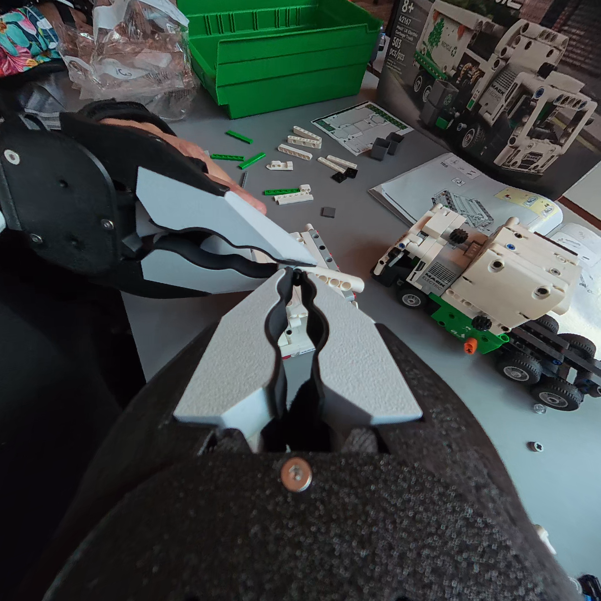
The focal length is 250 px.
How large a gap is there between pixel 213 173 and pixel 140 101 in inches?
14.53

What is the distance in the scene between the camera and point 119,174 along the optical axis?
0.121m

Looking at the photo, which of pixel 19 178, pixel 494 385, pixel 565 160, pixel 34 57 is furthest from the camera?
pixel 34 57

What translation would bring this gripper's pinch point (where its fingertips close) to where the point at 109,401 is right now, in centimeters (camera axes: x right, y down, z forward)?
(-15.8, 9.8, 5.6)

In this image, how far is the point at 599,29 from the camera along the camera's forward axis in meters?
0.255

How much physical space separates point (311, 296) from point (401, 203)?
29.3 centimetres

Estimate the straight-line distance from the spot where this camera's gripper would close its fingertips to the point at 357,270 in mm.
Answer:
155

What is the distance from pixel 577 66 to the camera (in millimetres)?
275

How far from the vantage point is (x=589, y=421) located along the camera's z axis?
8.84 inches

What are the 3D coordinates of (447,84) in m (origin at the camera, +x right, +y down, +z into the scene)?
(0.220, -0.324, 0.377)

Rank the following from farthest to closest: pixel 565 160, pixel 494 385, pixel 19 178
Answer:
pixel 565 160 → pixel 494 385 → pixel 19 178

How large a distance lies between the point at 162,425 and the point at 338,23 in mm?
705

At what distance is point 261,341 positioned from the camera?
0.285ft

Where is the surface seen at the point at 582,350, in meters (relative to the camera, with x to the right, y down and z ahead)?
(0.254, 0.045, 0.227)

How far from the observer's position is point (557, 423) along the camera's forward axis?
22.2cm

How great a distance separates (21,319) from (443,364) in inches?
13.31

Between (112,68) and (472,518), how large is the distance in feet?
1.919

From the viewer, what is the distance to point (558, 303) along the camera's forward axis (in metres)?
0.175

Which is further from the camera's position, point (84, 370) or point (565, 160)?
point (565, 160)

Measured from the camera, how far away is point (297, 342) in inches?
9.00

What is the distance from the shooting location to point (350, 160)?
0.394 m

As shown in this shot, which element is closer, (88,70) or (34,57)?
(88,70)

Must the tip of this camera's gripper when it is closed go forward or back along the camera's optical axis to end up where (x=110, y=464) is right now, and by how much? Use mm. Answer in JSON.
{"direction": "back", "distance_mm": 97}

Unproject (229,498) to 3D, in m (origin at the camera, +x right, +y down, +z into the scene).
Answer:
(-0.013, 0.036, 0.046)

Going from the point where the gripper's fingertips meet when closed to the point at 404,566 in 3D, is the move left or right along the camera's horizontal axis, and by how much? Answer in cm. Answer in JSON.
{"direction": "right", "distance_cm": 1.7}

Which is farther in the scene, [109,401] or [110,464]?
[109,401]

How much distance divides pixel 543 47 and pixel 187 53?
478mm
